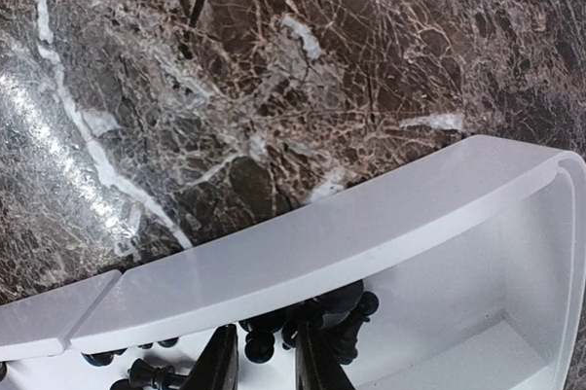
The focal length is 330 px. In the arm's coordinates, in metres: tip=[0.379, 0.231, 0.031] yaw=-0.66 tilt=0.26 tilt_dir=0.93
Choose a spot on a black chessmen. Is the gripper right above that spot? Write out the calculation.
Black chessmen: pixel (340, 336)
Where the gripper would land: (266, 340)
Error right in the image ≈ 0.023 m
Error up in the image ≈ -0.001 m
Image right, in the arm's axes = (cos(yaw), sin(yaw)) = (cos(-0.66), sin(-0.66)) = (0.790, -0.613)
Image up, in the arm's axes = (-sin(yaw), cos(yaw)) = (0.613, 0.790)
Move = error right * image right + error up * image up = 0.023 * (0.790, -0.613) + (-0.001) * (0.613, 0.790) = (0.018, -0.015) m
Target = tip + move = (0.379, 0.231) + (0.018, -0.015) = (0.397, 0.216) m
Length of the move = sqrt(0.018^2 + (-0.015)^2) = 0.023 m
Lined up (within 0.02 m)? 0.023 >= 0.02, so no
